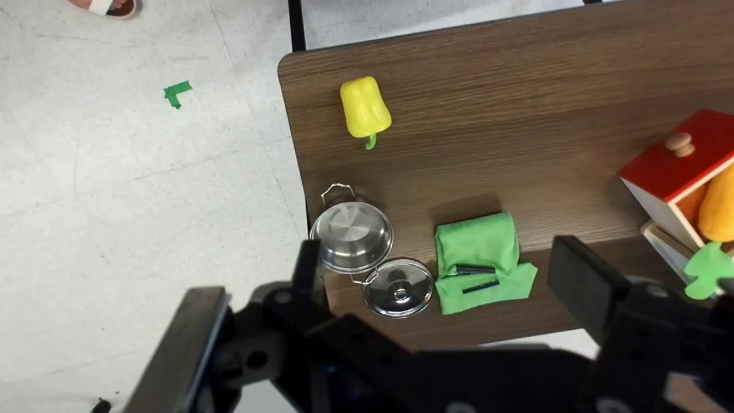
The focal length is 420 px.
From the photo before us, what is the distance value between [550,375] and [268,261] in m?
1.424

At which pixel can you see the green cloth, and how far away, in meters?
(476, 243), 0.541 meters

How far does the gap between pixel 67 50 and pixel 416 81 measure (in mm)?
1096

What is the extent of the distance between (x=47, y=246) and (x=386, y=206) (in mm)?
1358

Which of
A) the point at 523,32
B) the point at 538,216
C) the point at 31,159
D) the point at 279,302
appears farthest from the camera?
the point at 31,159

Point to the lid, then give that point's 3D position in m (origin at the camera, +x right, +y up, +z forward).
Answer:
(395, 306), at (0.039, -0.139, 0.598)

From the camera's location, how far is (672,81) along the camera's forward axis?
481 mm

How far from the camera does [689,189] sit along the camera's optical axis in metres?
0.427

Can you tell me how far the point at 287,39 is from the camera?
1133 millimetres

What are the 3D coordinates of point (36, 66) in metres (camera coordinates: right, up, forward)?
(-0.879, 0.376, 1.119)

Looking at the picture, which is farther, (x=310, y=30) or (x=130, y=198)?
(x=130, y=198)

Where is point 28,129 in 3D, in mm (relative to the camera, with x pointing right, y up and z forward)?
(-959, 223, 1191)

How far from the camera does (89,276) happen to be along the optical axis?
1.427m

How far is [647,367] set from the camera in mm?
78

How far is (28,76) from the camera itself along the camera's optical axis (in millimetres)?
1129

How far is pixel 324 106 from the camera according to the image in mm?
476

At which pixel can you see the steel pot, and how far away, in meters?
(351, 234), 0.542 meters

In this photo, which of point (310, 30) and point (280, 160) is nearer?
point (310, 30)

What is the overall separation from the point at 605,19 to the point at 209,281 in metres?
1.379

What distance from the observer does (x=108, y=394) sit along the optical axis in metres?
1.717
